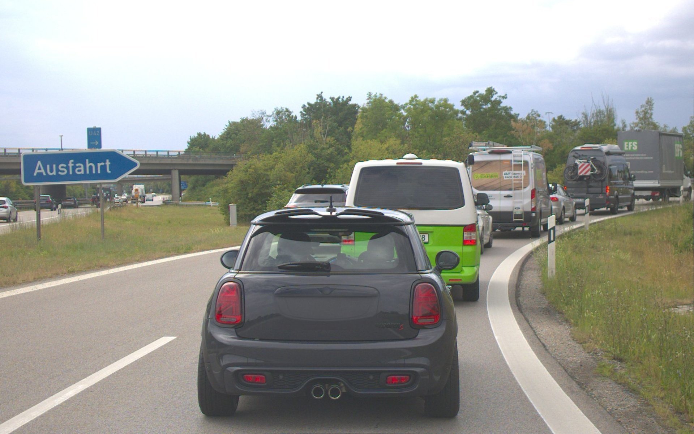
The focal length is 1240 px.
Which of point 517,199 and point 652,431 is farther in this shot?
point 517,199

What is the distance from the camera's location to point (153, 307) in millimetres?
15891

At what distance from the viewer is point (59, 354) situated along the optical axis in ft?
38.0

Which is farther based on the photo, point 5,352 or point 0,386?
point 5,352

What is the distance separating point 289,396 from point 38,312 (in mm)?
8262

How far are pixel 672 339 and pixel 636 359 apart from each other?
0.57m

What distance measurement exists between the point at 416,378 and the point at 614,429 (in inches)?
53.0

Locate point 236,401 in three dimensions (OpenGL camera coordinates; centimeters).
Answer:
(-70, -122, -802)

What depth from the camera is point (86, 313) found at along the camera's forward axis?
15257 millimetres

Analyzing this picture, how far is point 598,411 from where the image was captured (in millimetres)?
8707

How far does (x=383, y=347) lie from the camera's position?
797cm

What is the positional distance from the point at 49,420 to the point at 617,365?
5.40 metres

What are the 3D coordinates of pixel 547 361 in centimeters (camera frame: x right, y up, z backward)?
(184, -134, -1122)

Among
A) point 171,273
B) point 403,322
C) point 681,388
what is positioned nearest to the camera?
point 403,322

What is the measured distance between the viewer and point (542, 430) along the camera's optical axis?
26.3 ft

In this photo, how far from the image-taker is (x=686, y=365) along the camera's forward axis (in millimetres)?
9930

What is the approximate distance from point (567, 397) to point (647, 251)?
74.5ft

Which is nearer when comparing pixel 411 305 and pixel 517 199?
pixel 411 305

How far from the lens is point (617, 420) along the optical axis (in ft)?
27.5

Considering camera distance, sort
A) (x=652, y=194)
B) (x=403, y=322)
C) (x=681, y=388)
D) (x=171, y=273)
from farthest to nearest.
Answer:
(x=652, y=194)
(x=171, y=273)
(x=681, y=388)
(x=403, y=322)

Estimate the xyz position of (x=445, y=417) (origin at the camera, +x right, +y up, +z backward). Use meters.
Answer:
(0.65, -1.32, -8.02)

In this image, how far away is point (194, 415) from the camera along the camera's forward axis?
818 cm

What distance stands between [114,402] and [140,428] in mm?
1014
